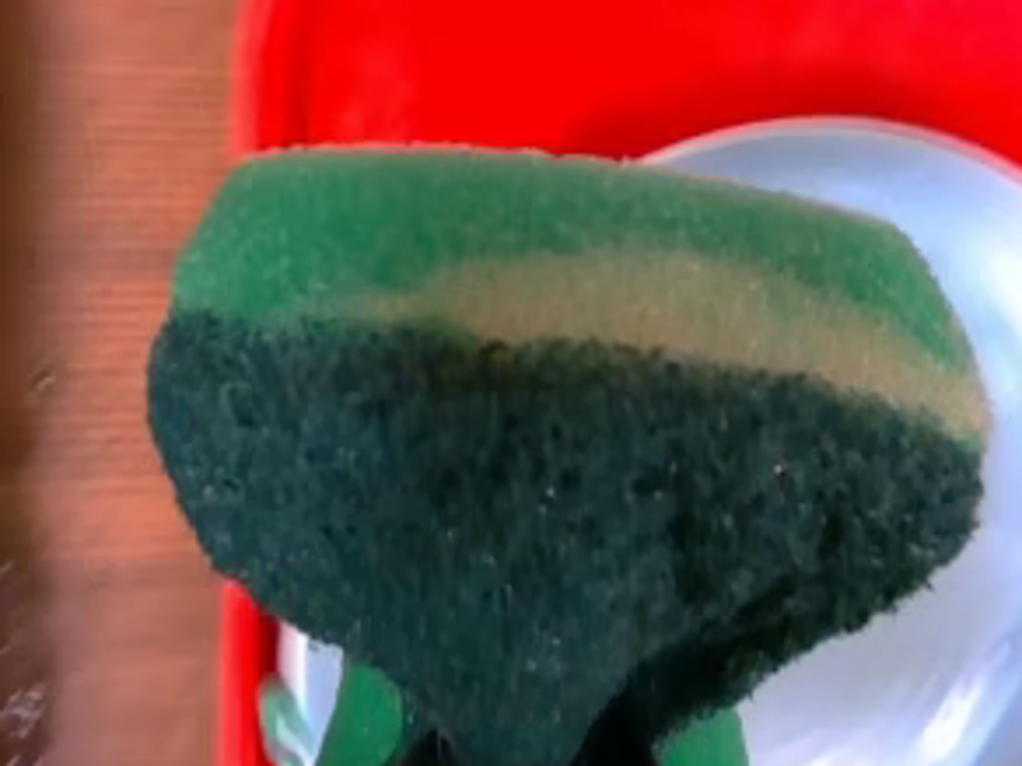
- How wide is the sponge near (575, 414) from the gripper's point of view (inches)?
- About 2.1in
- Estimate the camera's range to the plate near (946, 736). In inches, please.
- About 10.1in
